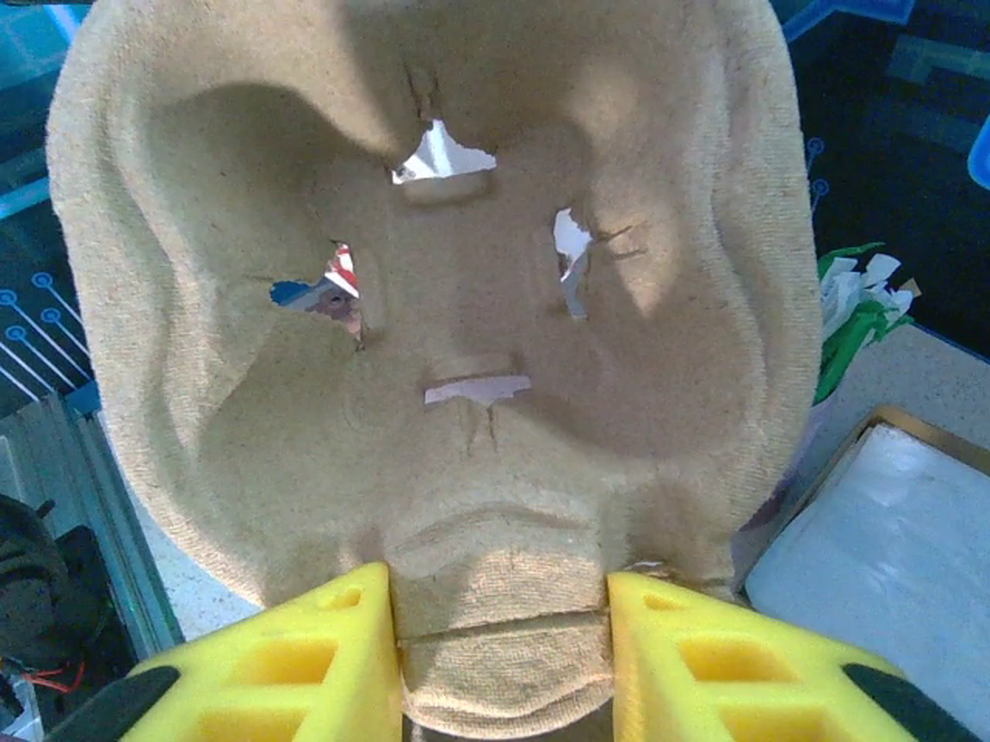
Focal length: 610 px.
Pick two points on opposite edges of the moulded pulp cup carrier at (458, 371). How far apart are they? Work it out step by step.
Actual size ≈ 10.2 cm
Edge pixels: (95, 371), (817, 371)
Size in pixels = 817 - 95 = 722 px
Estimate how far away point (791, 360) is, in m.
0.09
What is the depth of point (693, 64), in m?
0.09
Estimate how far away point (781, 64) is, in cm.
8.2
